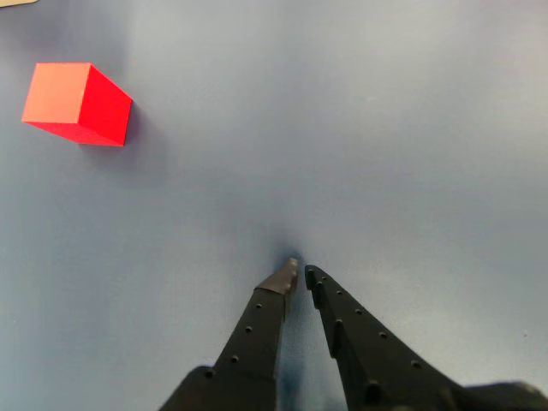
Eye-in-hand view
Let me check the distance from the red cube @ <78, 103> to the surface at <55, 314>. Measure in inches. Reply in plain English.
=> The red cube @ <78, 103> and the surface at <55, 314> sit about 5.9 inches from each other.
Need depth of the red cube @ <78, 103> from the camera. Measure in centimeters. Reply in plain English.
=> From the viewpoint of this photo, the red cube @ <78, 103> is 12.9 centimeters away.
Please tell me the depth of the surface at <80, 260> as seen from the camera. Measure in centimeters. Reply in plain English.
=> Seen from the camera, the surface at <80, 260> lies at a depth of 15.5 centimeters.
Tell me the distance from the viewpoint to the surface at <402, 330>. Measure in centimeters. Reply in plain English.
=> The surface at <402, 330> sits 14.1 centimeters from the camera.
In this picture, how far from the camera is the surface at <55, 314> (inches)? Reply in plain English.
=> The distance from the camera to the surface at <55, 314> is 5.9 inches.
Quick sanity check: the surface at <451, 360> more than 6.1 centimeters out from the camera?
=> Yes
